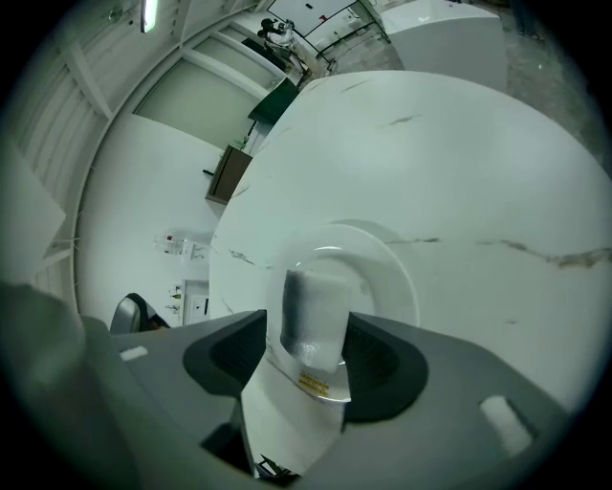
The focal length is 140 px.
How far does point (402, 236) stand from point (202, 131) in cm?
335.1

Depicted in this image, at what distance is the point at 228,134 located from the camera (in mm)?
2237

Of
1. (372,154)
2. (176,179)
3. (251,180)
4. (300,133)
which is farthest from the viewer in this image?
(176,179)

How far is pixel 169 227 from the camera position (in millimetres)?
1798

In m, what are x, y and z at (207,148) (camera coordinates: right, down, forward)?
(-1.657, -1.617, 1.938)

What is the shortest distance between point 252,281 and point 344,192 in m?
0.20

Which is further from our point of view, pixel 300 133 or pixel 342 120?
pixel 300 133

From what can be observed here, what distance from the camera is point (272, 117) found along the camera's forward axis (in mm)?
2212

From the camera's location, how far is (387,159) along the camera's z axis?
4.49 inches

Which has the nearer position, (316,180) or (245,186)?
(316,180)

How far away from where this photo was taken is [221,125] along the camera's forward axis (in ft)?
6.93

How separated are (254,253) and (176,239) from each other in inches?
92.74

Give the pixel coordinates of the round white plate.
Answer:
(394,278)

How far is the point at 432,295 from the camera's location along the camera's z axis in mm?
75

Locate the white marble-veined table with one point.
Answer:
[459,173]

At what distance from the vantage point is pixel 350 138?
0.15 m

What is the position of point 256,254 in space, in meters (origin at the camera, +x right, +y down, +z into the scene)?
(-0.081, 0.019, 0.242)

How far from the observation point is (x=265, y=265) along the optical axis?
21.7cm

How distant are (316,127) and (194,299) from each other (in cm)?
260.4
